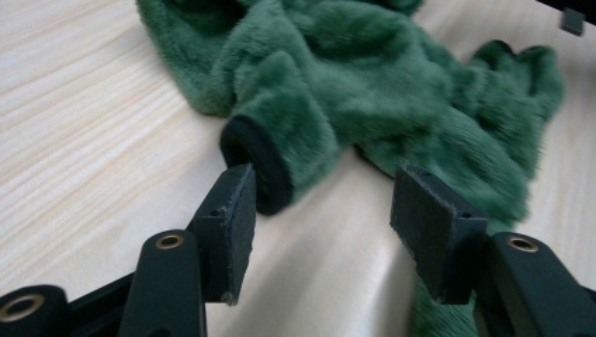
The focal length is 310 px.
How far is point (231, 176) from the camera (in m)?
0.091
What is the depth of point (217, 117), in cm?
18.4
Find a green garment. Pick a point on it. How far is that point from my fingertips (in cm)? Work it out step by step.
Where the fingertips would meet: at (324, 188), depth ~ 11.4 cm
Green garment: at (366, 90), depth ~ 15.5 cm
Ahead = object depth - fingertip depth = 15.5 - 11.4 = 4.1 cm
Right of the fingertips ~ 2.5 cm
Down from the fingertips ~ -4.7 cm
Distance = sqrt(ahead**2 + right**2 + down**2) = sqrt(4.1**2 + 2.5**2 + (-4.7)**2) = 6.7 cm
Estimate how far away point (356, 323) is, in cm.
13.5
